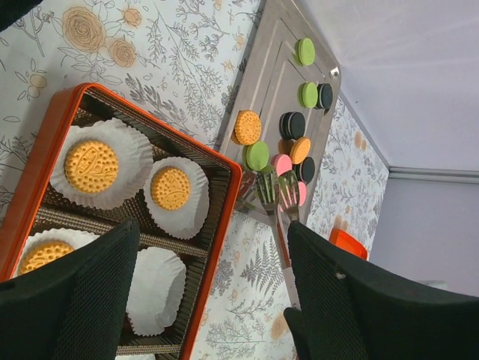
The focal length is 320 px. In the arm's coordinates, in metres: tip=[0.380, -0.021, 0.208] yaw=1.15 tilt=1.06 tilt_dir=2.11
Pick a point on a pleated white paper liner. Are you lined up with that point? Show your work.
Pleated white paper liner: at (129, 144)
Where the gripper would land if lowered vertically: (61, 193)
Offset right in the image ≈ 0.061 m
Offset up in the image ≈ 0.044 m
Image right, in the arm's axes = (cos(yaw), sin(yaw)) = (cos(1.15), sin(1.15)) = (0.408, 0.913)
Image up, in the arm's axes = (-sin(yaw), cos(yaw)) = (-0.913, 0.408)
Move = offset right × image right + offset up × image up = 0.061 × (0.408, 0.913) + 0.044 × (-0.913, 0.408) = (-0.015, 0.074) m
New position = tip + move = (0.380, -0.021) + (-0.015, 0.074) = (0.365, 0.053) m
Length of the move = √((-0.015)² + 0.074²) = 0.076 m
Lined up (within 0.02 m)? 0.076 ≥ 0.02, so no
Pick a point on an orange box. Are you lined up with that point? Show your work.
Orange box: at (39, 217)
Where the gripper would land if lowered vertically: (61, 193)
Offset right in the image ≈ -0.028 m
Offset up in the image ≈ -0.014 m
Image right, in the arm's axes = (cos(yaw), sin(yaw)) = (cos(1.15), sin(1.15)) = (0.408, 0.913)
Image up, in the arm's axes = (-sin(yaw), cos(yaw)) = (-0.913, 0.408)
Move = offset right × image right + offset up × image up = -0.028 × (0.408, 0.913) + (-0.014) × (-0.913, 0.408) = (0.001, -0.031) m
New position = tip + move = (0.380, -0.021) + (0.001, -0.031) = (0.381, -0.052) m
Length of the move = √(0.001² + (-0.031)²) = 0.031 m
Lined up (within 0.02 m)? 0.031 ≥ 0.02, so no
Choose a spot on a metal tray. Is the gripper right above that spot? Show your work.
Metal tray: at (275, 76)
Where the gripper would land if lowered vertically: (61, 193)
Offset right in the image ≈ 0.326 m
Offset up in the image ≈ 0.159 m
Image right, in the arm's axes = (cos(yaw), sin(yaw)) = (cos(1.15), sin(1.15)) = (0.408, 0.913)
Image up, in the arm's axes = (-sin(yaw), cos(yaw)) = (-0.913, 0.408)
Move = offset right × image right + offset up × image up = 0.326 × (0.408, 0.913) + 0.159 × (-0.913, 0.408) = (-0.012, 0.363) m
New position = tip + move = (0.380, -0.021) + (-0.012, 0.363) = (0.368, 0.342) m
Length of the move = √((-0.012)² + 0.363²) = 0.363 m
Lined up (within 0.02 m)? 0.363 ≥ 0.02, so no
